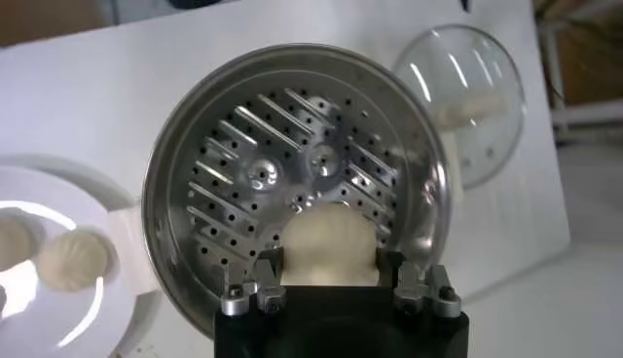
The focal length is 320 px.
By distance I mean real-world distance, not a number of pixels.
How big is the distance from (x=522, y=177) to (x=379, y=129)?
400 millimetres

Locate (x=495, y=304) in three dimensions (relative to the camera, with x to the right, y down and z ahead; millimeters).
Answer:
(326, 224, 569)

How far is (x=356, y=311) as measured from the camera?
0.487ft

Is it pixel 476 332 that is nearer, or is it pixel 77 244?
pixel 77 244

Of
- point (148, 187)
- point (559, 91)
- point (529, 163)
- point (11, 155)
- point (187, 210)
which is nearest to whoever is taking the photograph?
point (148, 187)

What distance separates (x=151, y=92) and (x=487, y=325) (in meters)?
0.644

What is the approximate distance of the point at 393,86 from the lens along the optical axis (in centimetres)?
31.8

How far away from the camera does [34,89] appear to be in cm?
42.0

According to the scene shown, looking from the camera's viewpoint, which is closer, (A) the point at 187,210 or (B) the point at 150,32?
(A) the point at 187,210

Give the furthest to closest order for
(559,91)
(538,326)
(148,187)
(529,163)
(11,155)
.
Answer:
1. (559,91)
2. (529,163)
3. (538,326)
4. (11,155)
5. (148,187)

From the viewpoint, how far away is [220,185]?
34.3 centimetres

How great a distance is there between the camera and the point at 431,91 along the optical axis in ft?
1.838

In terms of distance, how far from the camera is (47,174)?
408mm

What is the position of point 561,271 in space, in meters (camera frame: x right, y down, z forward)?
(0.474, 0.176, 0.609)

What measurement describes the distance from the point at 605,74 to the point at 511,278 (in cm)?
119.1

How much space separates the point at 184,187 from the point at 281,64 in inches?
6.33

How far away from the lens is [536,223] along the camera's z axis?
631 millimetres

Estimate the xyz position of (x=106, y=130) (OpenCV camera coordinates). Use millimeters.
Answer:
(-293, -70, 444)

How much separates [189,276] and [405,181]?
0.268 meters

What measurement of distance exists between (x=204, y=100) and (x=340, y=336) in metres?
0.252

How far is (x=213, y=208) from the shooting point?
34.3 centimetres

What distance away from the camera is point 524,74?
0.598 metres
